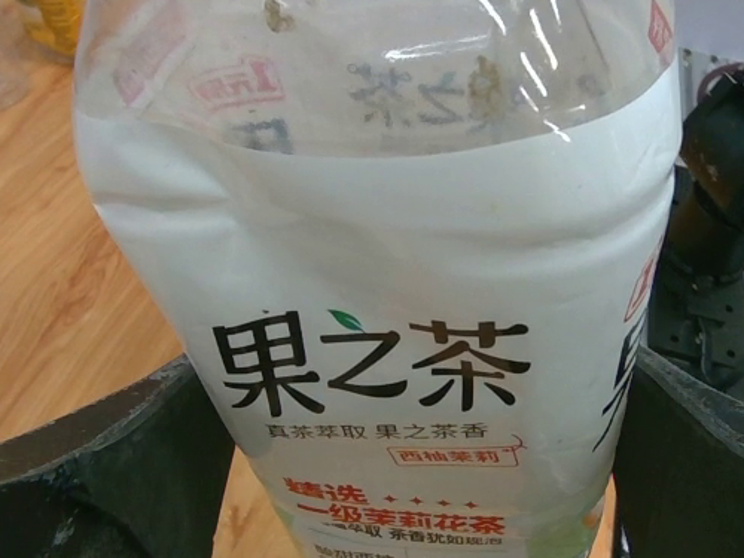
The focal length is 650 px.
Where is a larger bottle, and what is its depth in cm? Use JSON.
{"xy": [378, 119], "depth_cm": 7.2}
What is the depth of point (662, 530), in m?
0.110
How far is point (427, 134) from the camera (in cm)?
7.2
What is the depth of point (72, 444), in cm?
8.2
